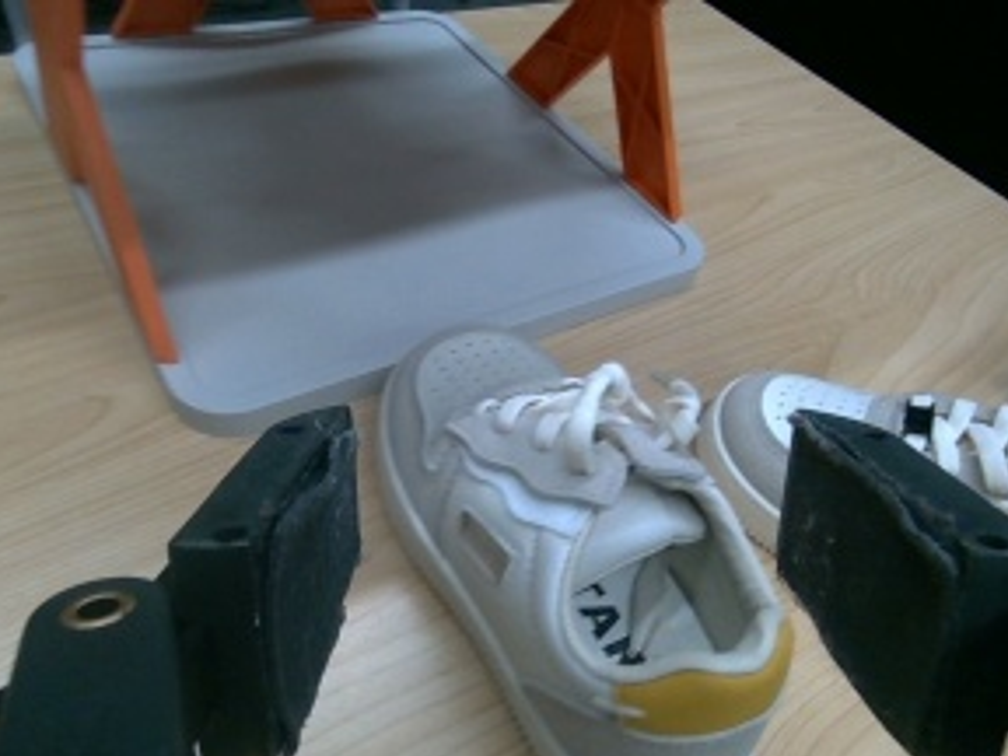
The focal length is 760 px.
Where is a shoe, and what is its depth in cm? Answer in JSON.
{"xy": [565, 526], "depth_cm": 18.0}
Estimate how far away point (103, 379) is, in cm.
26.0
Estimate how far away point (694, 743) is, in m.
0.163
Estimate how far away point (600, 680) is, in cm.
16.2
